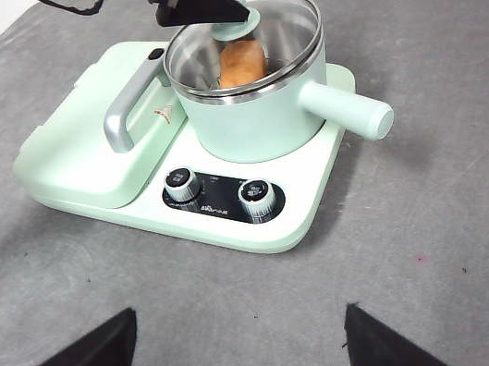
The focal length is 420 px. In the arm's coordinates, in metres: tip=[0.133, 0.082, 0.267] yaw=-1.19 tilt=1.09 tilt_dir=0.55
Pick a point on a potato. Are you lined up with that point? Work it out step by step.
Potato: at (241, 63)
Spot straight below the gripper: below the picture
Error right in the picture: about -0.027 m
Error up in the picture: about 0.317 m
Picture right, in the arm's axes = (cos(yaw), sin(yaw)) = (cos(-1.19), sin(-1.19)) = (0.372, -0.928)
Picture up, in the arm's axes = (-sin(yaw), cos(yaw)) = (0.928, 0.372)
Move = error right * picture right + error up * picture up = -0.027 * (0.372, -0.928) + 0.317 * (0.928, 0.372) = (0.284, 0.143) m
New position = tip + move = (0.133, 0.082) + (0.284, 0.143) = (0.417, 0.225) m
Distance to move = sqrt(0.284^2 + 0.143^2) = 0.318 m
Lined up (within 0.02 m)? 0.318 >= 0.02, so no
